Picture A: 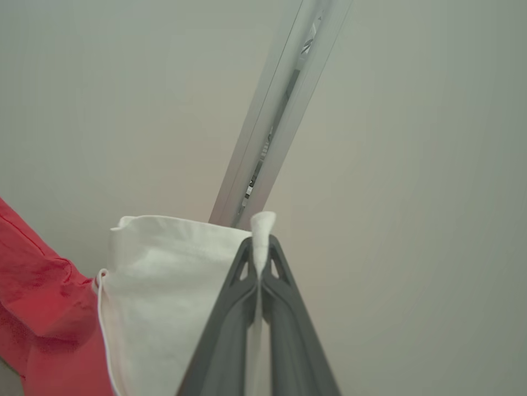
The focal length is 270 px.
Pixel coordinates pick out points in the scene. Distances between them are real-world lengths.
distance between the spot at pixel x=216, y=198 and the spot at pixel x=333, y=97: 21.6 cm
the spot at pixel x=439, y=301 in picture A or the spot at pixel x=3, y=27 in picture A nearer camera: the spot at pixel x=439, y=301 in picture A
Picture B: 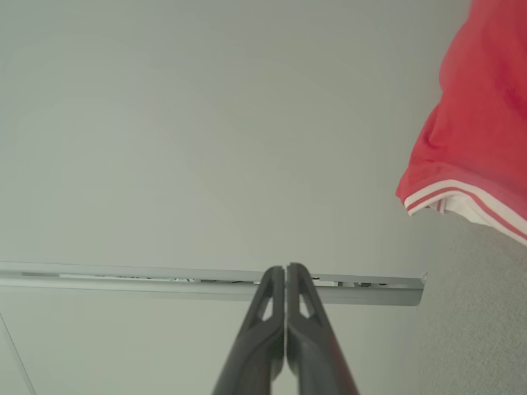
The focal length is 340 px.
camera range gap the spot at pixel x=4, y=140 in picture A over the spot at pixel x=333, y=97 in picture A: 31.8 cm
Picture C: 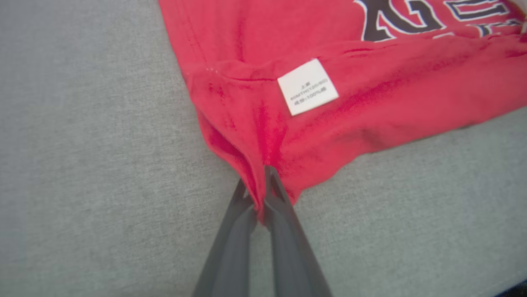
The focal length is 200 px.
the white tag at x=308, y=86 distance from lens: 12.1 cm
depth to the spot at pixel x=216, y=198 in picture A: 42.1 cm
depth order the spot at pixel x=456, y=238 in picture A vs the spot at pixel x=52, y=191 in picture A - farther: the spot at pixel x=52, y=191 in picture A
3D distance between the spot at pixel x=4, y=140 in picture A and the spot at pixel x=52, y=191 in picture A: 25.3 cm
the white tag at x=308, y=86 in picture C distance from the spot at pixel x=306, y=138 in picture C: 3.2 cm
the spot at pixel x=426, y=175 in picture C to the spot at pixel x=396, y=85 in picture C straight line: 5.9 cm
